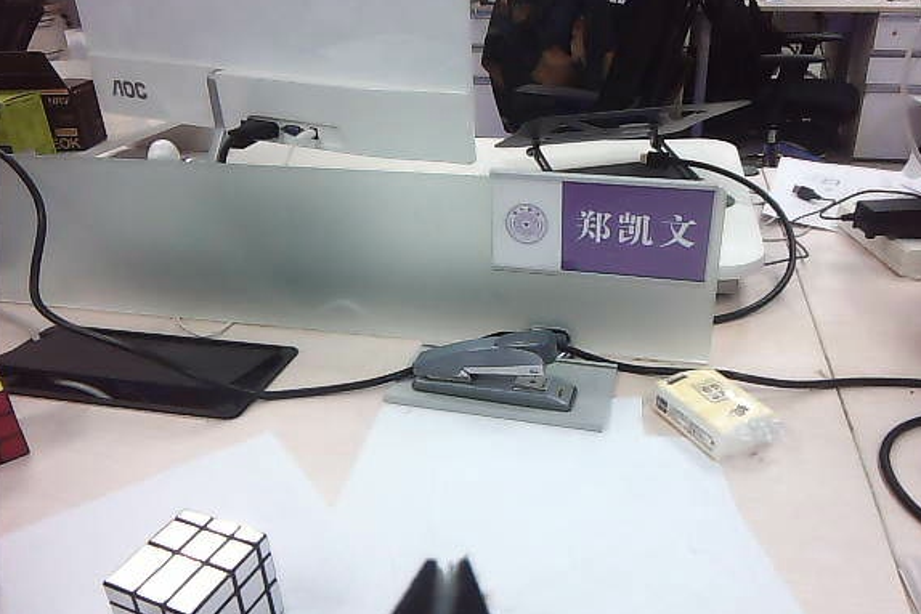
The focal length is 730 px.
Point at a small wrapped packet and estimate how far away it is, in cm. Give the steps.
Position in the image: (716, 414)
Edges: (669, 378), (762, 449)
Size in the image = √((762 − 669)² + (449 − 378)²) = 117 px
Actual size ≈ 8.4 cm
Distance from the camera = focal length × actual size ÷ size in the image = 730 × 8.4 ÷ 117 = 52.4 cm
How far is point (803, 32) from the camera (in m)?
3.532
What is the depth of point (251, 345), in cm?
67.8
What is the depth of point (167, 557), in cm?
38.1
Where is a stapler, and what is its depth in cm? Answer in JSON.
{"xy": [496, 371], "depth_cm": 58.3}
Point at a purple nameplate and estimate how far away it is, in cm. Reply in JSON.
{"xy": [605, 226], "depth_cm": 59.4}
